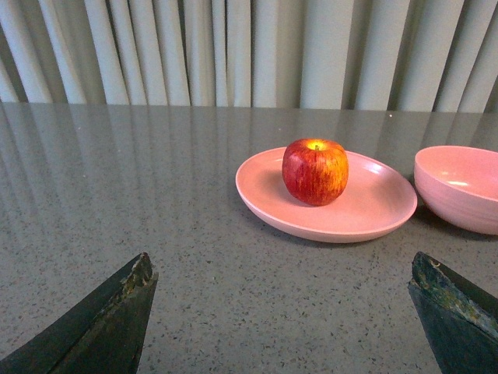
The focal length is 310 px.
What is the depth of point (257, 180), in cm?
37.7
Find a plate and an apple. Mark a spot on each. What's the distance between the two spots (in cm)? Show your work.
Plate: pixel (373, 210), depth: about 33.3 cm
Apple: pixel (316, 171), depth: about 30.9 cm
Difference across the image: about 7.9 cm
Depth difference = 33.3 - 30.9 = 2.4 cm
Straight-line distance = sqrt(difference across the image^2 + depth difference^2) = sqrt(7.9^2 + 2.4^2) = 8.3 cm
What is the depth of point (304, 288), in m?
0.24
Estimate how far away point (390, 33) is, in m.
0.63
